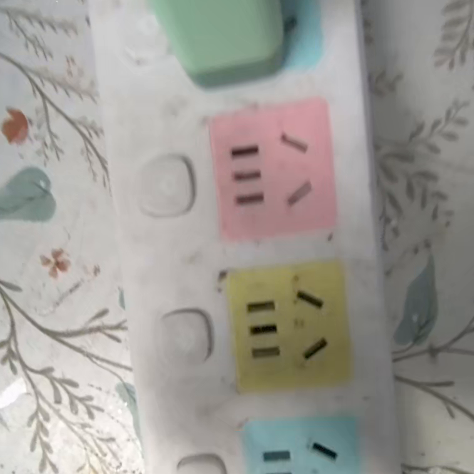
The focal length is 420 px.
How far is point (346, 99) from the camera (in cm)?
11.6
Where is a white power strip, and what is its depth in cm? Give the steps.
Position in the image: (239, 168)
Edges: (129, 321), (383, 297)
Apparent size = √((383 − 129)² + (321 − 297)²) = 255 px
True size ≈ 7.5 cm
Depth = focal length × true size / apparent size = 420 × 7.5 / 255 = 12.4 cm
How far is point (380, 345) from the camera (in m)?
0.120
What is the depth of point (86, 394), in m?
0.163
